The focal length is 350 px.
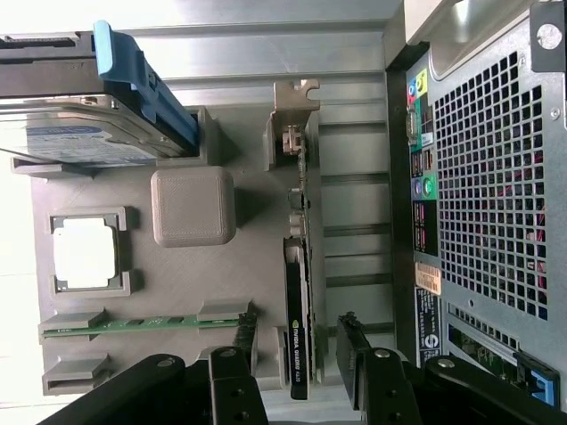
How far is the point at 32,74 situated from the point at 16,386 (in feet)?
0.892

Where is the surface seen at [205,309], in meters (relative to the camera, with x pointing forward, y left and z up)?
(0.258, 0.058, -0.072)

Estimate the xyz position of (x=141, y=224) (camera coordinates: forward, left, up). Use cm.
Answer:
(26.3, 10.7, -0.9)

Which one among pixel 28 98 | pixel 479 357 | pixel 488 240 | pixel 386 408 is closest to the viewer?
pixel 386 408

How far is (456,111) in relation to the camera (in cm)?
19.4

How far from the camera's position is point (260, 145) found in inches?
10.53

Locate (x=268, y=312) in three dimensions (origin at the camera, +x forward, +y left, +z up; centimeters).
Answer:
(26.9, 1.1, -7.7)

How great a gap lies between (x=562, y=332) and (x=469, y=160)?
0.308 feet

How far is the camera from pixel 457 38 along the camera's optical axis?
0.200 metres

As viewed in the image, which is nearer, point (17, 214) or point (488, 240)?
point (488, 240)

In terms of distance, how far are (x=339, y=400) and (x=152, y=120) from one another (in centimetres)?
24.7

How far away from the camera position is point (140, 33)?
270 mm

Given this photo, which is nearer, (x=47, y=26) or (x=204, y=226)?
(x=204, y=226)

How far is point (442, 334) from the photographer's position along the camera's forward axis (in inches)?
10.21

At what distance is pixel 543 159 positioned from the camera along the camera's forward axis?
13.4cm

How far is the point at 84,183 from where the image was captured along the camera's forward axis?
26.0 cm

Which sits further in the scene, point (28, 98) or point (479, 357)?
point (479, 357)

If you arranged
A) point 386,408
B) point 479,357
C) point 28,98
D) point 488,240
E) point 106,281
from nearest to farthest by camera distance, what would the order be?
point 386,408
point 28,98
point 488,240
point 479,357
point 106,281

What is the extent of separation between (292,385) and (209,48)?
24.5cm

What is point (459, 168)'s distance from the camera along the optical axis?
7.62 inches

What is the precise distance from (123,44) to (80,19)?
0.690ft

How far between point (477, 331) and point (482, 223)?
0.240 ft

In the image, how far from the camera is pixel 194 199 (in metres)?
0.127
